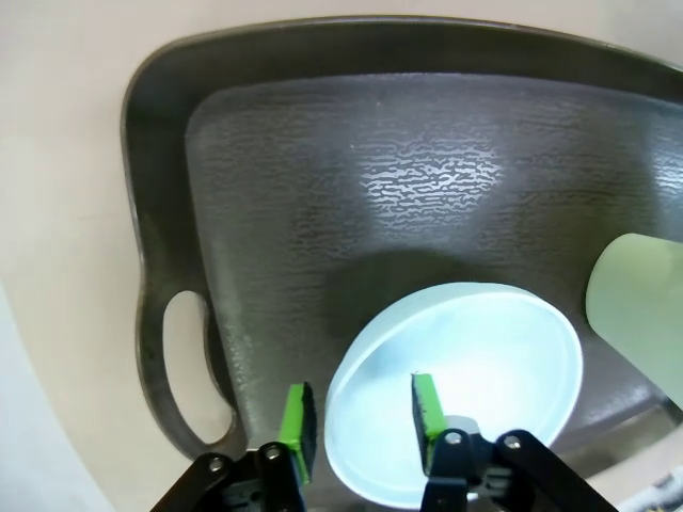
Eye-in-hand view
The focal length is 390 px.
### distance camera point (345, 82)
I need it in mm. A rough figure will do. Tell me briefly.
Around 148 mm.

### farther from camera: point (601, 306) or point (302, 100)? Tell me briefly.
point (601, 306)

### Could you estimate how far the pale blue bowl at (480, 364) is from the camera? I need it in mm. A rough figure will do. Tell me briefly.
It's about 178 mm away.

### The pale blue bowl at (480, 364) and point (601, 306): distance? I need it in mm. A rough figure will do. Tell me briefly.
Straight line: 84 mm.

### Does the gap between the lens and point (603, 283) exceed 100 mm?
Yep

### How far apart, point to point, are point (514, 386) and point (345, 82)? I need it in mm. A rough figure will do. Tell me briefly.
About 164 mm, straight-line.

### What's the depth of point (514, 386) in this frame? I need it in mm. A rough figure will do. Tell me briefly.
175 mm, roughly.

